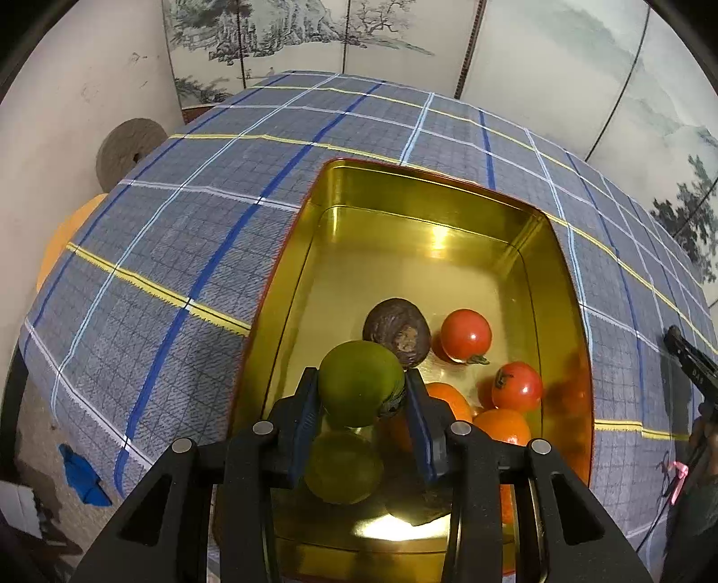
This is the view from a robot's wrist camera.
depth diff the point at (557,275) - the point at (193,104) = -86.6 centimeters
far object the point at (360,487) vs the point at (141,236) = the point at (141,236)
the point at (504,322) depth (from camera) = 17.8 centimeters
